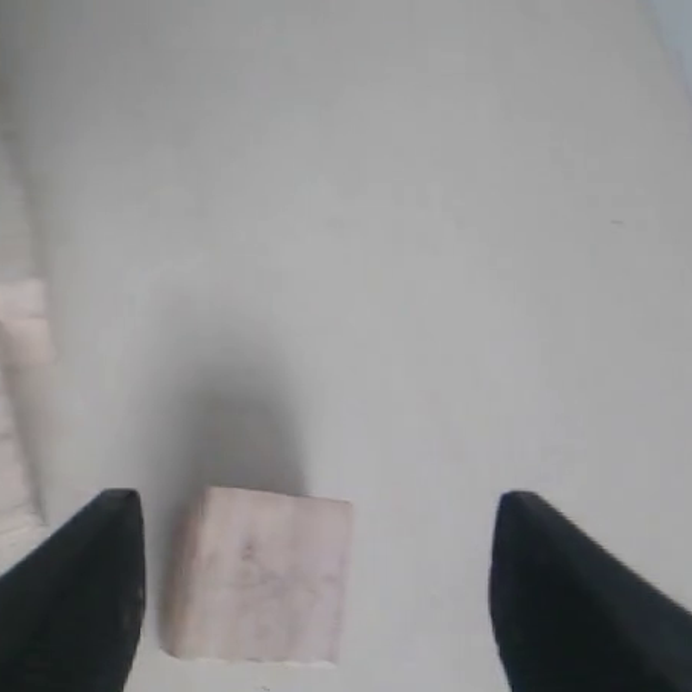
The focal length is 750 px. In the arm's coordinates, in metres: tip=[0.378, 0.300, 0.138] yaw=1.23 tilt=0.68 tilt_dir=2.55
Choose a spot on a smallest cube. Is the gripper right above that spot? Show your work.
Smallest cube: at (262, 557)
Spot straight below the gripper: (239, 556)
Offset right in the picture ~ 0.008 m
Offset up in the picture ~ 0.000 m
Picture right, in the arm's axes = (cos(yaw), sin(yaw)) = (cos(1.23), sin(1.23)) = (0.334, 0.942)
Picture up, in the arm's axes = (-sin(yaw), cos(yaw)) = (-0.942, 0.334)
Move = offset right * picture right + offset up * picture up = 0.008 * (0.334, 0.942) + 0.000 * (-0.942, 0.334) = (0.003, 0.008) m
New position = tip + move = (0.378, 0.300) + (0.003, 0.008) = (0.381, 0.308) m
Distance to move = sqrt(0.003**2 + 0.008**2) = 0.009 m
Lined up (within 0.02 m)? 0.009 < 0.02, so yes
